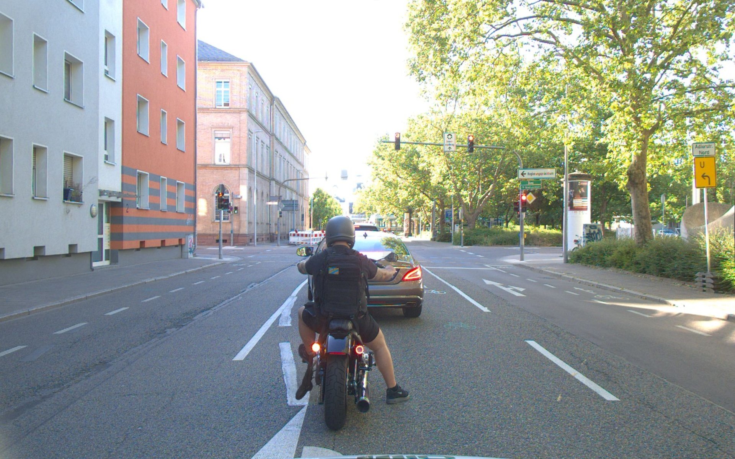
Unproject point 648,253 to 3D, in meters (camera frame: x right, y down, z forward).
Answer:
(8.48, 0.83, 19.06)

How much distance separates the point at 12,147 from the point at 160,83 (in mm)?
11513

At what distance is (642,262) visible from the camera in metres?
20.0

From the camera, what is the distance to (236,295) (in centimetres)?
1449

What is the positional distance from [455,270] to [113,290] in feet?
40.2

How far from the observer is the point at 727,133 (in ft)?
78.1

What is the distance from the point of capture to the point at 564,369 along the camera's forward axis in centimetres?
682

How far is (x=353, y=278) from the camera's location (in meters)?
4.79

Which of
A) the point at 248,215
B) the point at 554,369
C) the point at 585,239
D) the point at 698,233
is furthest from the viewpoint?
the point at 248,215

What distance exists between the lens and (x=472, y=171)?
5177cm

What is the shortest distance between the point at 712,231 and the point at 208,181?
38082 millimetres

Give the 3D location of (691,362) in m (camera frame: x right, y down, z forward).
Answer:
(3.84, 1.57, 7.46)

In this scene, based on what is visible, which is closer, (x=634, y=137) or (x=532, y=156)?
(x=634, y=137)

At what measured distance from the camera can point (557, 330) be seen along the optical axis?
952 cm

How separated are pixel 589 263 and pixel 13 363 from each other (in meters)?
21.5

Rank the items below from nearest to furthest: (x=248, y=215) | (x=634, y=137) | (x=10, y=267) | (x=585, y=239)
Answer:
(x=10, y=267) < (x=634, y=137) < (x=585, y=239) < (x=248, y=215)

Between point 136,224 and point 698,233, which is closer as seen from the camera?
point 698,233

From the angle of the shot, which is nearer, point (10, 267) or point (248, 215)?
point (10, 267)

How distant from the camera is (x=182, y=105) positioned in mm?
28854

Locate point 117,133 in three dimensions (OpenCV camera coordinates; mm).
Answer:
(-8880, -3066, 21448)

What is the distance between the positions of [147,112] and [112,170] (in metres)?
4.27

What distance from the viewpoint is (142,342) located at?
8.59 meters

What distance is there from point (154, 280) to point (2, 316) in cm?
743
